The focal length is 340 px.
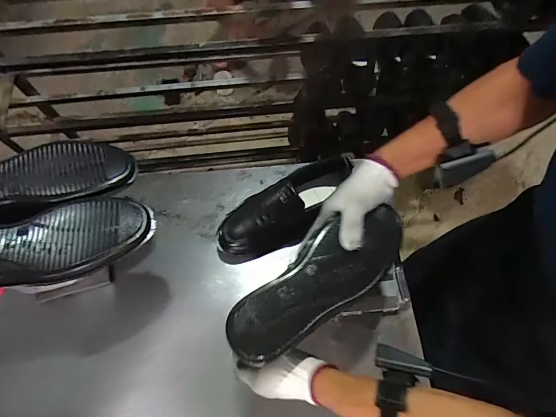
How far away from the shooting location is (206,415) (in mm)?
565

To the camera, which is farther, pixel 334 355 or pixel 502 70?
pixel 334 355

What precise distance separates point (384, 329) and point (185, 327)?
354mm

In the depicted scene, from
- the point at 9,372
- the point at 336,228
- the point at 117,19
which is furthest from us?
the point at 117,19

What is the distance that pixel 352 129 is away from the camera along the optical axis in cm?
131.8

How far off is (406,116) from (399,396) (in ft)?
3.462

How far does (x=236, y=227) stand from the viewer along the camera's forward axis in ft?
2.078

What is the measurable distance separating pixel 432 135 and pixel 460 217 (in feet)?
3.958

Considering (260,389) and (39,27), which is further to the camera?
(39,27)

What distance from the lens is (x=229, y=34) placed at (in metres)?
1.403

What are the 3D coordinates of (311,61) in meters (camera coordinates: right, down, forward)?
(0.095, -0.411, 0.957)

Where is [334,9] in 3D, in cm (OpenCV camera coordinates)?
(14.5, -51.2, 87.8)

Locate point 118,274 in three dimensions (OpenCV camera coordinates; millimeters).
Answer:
(-293, 122, 636)

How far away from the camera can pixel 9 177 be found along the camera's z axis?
0.511 m

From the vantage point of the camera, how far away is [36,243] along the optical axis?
463mm

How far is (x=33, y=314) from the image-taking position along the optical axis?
0.610 meters

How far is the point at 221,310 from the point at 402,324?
32.6cm

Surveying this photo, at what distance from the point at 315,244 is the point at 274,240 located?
170 mm

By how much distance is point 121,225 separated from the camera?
0.483 metres

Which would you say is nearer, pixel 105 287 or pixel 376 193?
pixel 376 193

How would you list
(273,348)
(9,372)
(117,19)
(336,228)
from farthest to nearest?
(117,19)
(9,372)
(336,228)
(273,348)

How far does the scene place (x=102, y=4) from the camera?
2.683 ft

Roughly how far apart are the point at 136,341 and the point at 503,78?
68.2cm
